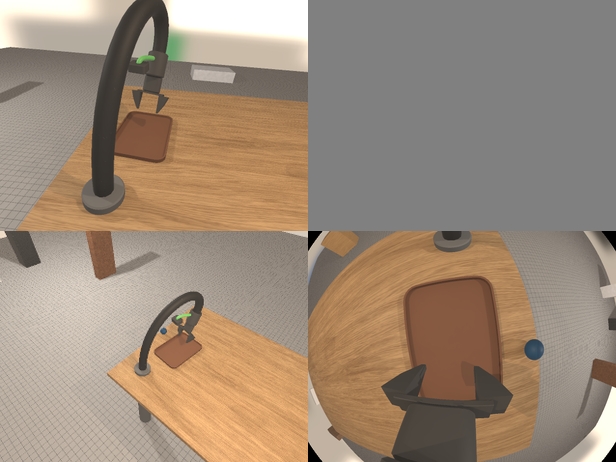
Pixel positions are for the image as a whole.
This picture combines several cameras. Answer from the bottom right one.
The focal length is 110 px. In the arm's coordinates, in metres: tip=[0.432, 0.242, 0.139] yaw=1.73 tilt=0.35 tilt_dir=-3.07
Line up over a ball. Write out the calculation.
Ball: at (534, 349)
Spot straight below the gripper: (453, 356)
Gap right in the picture: about 0.150 m
Gap up in the picture: about 0.019 m
Picture right, in the arm's axes = (cos(yaw), sin(yaw)) = (cos(1.73), sin(1.73)) = (-0.159, 0.987)
Picture up, in the arm's axes = (-sin(yaw), cos(yaw)) = (-0.987, -0.159)
Move = gap right * picture right + gap up * picture up = 0.150 * (-0.159, 0.987) + 0.019 * (-0.987, -0.159) = (-0.043, 0.145) m
Goal = tip + move = (0.432, 0.242) + (-0.043, 0.145) = (0.389, 0.387) m
Length of the move = sqrt((-0.043)^2 + 0.145^2) = 0.151 m
Lined up already (within 0.02 m)? 0.151 >= 0.02, so no
